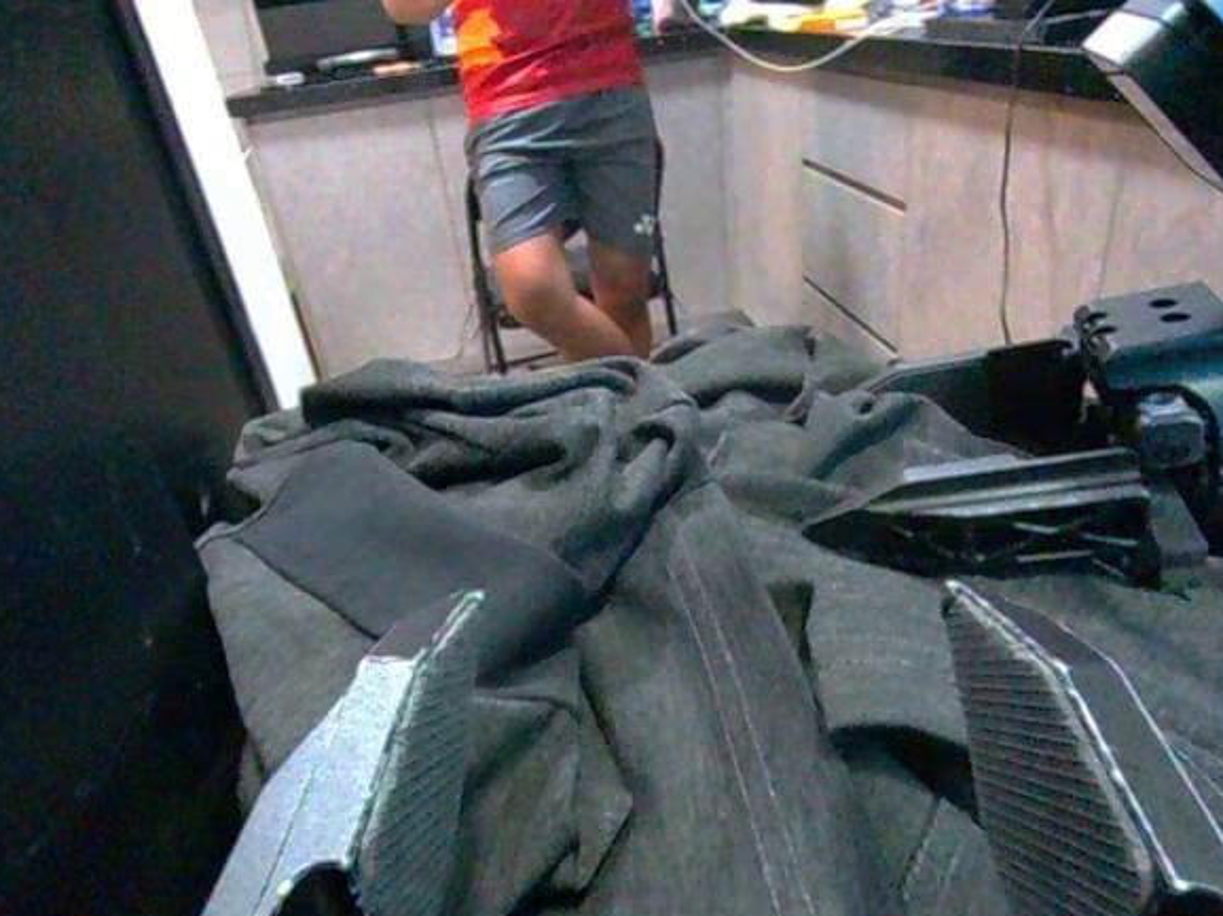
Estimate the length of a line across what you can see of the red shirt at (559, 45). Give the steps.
True size ≈ 23.5 cm
Edge pixels: (460, 62), (633, 33)
Apparent size = √((633 - 460)² + (62 - 33)²) = 175 px
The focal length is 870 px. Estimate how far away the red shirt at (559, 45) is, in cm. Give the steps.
Depth = focal length · true size / apparent size = 870 · 23.5 / 175 = 116.8 cm
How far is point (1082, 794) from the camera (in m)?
0.077
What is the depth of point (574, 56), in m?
1.123
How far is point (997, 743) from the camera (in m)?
0.096
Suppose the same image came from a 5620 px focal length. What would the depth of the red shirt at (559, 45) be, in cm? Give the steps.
Depth = focal length · true size / apparent size = 5620 · 23.5 / 175 = 754.7 cm
